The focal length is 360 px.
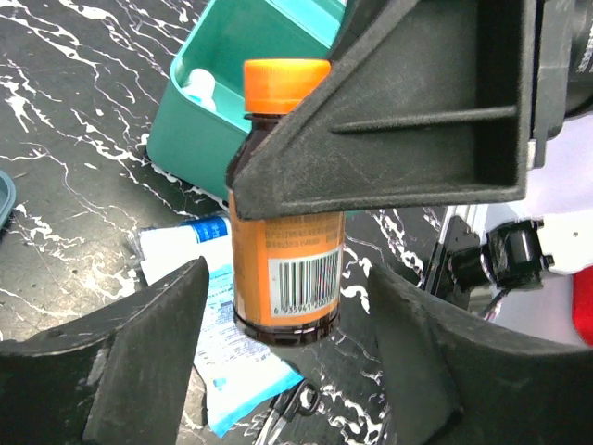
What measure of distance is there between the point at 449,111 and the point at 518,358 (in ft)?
0.228

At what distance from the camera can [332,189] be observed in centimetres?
10.5

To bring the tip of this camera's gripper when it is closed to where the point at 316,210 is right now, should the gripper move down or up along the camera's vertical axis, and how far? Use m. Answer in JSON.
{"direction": "up", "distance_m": 0.023}

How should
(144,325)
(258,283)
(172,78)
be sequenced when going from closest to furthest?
(144,325)
(258,283)
(172,78)

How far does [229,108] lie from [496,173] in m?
0.376

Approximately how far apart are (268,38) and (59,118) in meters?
0.216

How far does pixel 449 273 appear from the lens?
54.6 cm

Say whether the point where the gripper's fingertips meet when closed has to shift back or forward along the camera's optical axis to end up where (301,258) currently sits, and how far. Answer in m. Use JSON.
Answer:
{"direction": "back", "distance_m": 0.028}

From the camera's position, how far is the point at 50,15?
35.8 centimetres

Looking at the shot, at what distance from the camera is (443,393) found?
7.8 cm

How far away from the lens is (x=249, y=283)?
127 millimetres

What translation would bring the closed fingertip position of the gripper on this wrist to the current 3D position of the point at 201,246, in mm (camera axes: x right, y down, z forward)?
(-79, 0, 185)

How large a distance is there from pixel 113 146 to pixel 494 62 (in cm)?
34.0

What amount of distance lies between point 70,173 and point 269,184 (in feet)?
0.962

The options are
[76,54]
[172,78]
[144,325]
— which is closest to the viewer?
[144,325]

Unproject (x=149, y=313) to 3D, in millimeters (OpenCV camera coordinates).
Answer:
(-36, 23, 94)

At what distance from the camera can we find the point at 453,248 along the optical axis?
1.880 ft

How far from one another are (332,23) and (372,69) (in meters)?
0.462

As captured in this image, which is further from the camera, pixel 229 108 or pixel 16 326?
pixel 229 108

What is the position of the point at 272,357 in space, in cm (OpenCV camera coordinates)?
(-1.6, 12.6, 34.6)

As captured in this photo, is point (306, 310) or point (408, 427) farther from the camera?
point (306, 310)

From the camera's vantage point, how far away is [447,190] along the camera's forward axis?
104mm

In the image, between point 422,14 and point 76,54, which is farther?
point 76,54

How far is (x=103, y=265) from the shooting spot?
0.312 metres

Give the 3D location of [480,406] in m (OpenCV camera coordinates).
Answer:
(0.033, 0.032, 0.063)

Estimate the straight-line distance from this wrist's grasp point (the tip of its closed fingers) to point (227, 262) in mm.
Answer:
199

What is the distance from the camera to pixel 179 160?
34.1cm
